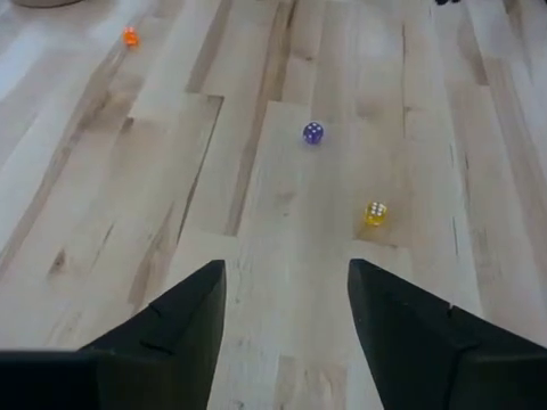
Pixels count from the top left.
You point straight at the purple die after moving 4.1 cm right and 0.8 cm up.
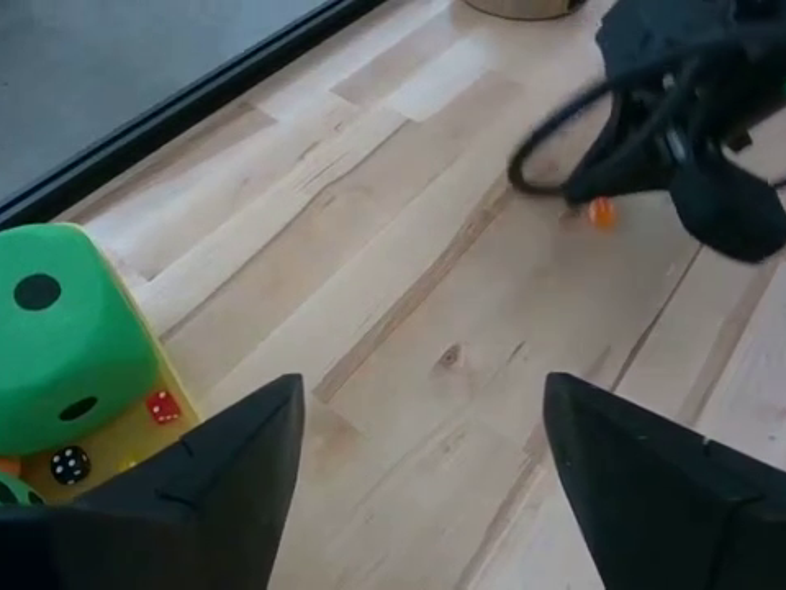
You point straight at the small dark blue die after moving 16.9 cm left and 11.4 cm down.
